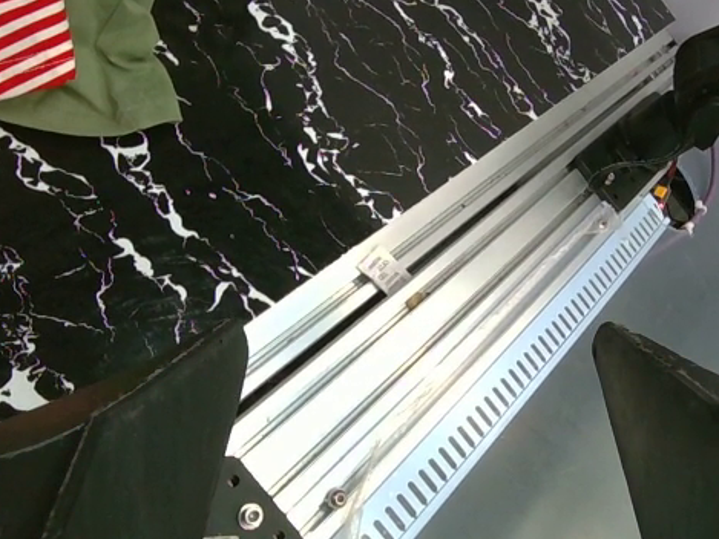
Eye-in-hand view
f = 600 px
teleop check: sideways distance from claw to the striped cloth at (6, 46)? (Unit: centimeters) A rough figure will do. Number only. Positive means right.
-22
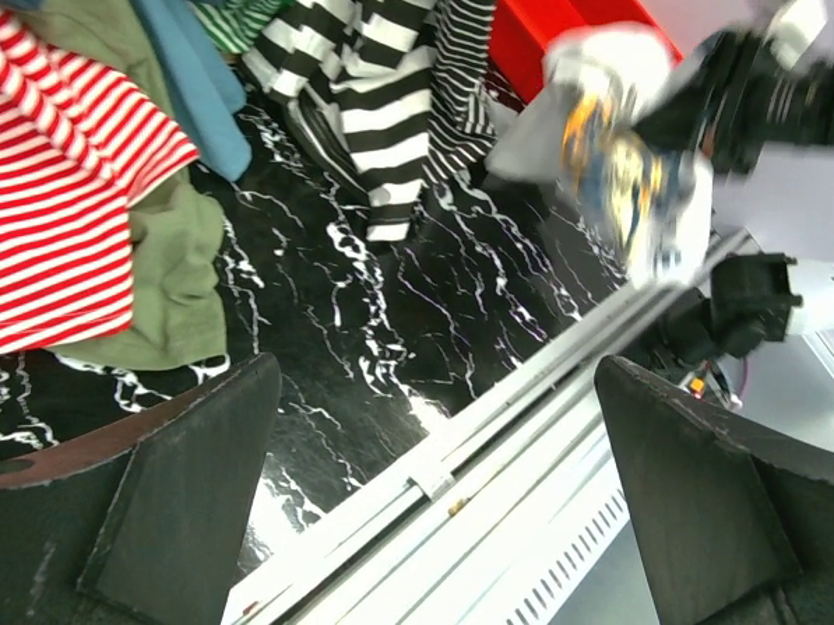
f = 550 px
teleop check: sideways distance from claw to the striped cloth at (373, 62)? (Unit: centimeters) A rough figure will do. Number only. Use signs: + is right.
-6
